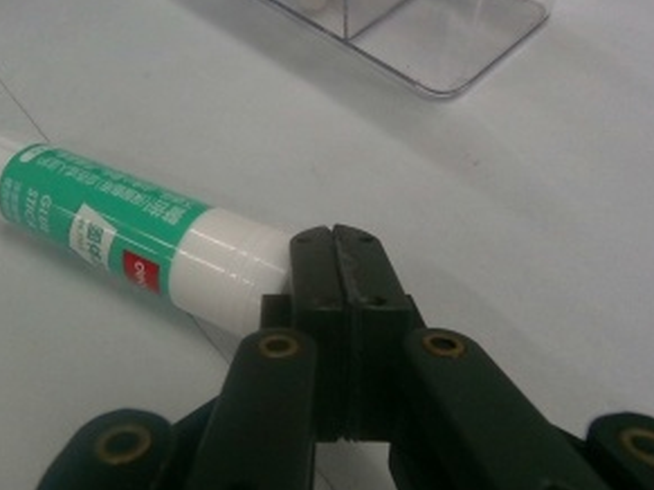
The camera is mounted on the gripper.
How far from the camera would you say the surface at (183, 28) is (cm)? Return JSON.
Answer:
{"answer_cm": 18.1}
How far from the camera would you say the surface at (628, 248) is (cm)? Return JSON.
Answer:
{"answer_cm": 12.8}
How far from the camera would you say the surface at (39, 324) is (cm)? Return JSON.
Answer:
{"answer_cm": 12.3}
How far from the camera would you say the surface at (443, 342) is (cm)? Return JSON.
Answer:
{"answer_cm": 7.2}
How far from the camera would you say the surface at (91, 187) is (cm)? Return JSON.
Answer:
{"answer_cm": 11.3}
